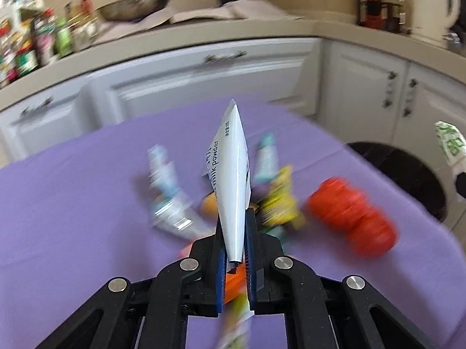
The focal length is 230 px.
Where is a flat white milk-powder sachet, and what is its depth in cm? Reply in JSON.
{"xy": [232, 172], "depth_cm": 11.4}
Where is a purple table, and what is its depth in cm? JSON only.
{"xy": [43, 210], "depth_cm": 24.8}
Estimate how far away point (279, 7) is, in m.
1.050
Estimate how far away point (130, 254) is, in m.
0.201
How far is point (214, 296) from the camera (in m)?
0.067
